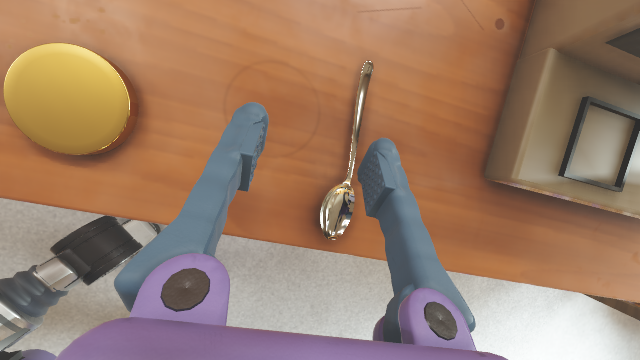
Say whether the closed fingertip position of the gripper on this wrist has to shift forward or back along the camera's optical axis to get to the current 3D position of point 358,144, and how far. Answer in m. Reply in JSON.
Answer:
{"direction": "forward", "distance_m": 0.054}

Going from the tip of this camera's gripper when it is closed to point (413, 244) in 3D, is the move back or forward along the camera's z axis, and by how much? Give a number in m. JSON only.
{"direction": "back", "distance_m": 0.049}

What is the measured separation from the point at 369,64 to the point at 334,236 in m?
0.13

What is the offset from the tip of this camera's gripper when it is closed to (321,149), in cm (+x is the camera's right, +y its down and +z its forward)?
(0.3, -0.4, 5.0)

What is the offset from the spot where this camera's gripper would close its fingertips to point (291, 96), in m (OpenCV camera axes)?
(-0.019, -0.042, 0.042)

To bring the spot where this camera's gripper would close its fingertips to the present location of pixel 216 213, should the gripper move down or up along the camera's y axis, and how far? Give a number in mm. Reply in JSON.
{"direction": "down", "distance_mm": 30}

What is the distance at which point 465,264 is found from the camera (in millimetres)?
218

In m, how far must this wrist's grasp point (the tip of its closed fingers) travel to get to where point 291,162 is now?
0.05

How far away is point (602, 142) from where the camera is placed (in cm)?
19.0

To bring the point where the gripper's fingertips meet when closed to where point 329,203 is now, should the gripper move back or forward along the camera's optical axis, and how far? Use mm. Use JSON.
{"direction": "forward", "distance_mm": 52}

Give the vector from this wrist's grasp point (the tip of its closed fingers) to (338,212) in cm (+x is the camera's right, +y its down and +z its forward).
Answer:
(1.7, 4.6, 5.6)

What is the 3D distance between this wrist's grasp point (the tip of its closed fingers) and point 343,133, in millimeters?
58

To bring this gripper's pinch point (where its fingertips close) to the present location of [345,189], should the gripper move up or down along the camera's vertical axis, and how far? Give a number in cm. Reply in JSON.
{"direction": "down", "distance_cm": 2.7}

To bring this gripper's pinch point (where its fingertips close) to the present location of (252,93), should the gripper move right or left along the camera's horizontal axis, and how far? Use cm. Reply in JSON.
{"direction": "left", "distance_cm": 4.7}

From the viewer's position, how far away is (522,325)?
3.972 feet

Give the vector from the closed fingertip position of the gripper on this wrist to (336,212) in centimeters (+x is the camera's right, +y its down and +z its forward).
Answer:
(1.5, 4.6, 5.6)

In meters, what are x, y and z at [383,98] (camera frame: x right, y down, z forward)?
(0.050, -0.065, 0.188)

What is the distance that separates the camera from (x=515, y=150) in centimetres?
18.4
